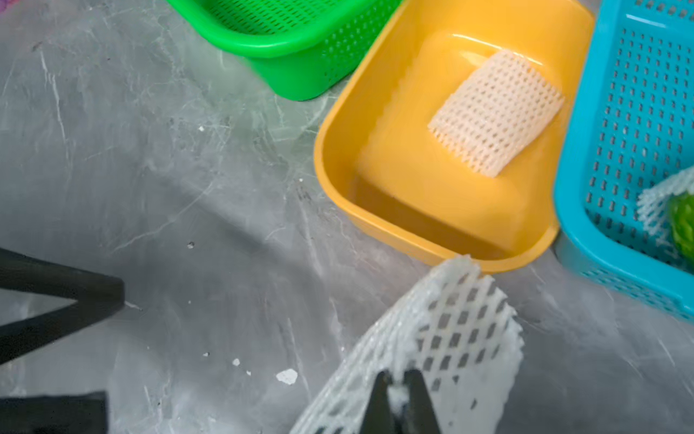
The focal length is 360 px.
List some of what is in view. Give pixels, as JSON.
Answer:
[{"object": "held foam net", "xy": [443, 339]}]

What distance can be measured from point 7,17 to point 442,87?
0.485 meters

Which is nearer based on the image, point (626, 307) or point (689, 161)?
point (626, 307)

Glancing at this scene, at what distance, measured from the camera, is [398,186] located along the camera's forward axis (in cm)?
29.2

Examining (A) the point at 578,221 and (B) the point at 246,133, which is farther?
(B) the point at 246,133

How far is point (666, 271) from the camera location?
0.148m

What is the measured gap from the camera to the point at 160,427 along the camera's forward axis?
0.832 feet

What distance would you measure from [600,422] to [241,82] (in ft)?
1.252

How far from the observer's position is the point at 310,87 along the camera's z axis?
0.313m

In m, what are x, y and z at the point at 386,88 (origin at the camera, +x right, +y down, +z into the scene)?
(0.035, -0.104, 0.302)

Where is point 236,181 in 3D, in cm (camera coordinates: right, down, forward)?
(-9.1, -3.0, 31.6)

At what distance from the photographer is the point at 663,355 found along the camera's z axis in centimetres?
22.7

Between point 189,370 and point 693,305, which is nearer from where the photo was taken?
point 693,305

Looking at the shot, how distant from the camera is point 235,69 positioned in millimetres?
367

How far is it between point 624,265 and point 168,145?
0.347m

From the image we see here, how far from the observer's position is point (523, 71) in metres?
0.280

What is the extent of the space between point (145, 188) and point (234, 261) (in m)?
0.106

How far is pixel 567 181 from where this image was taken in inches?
6.56
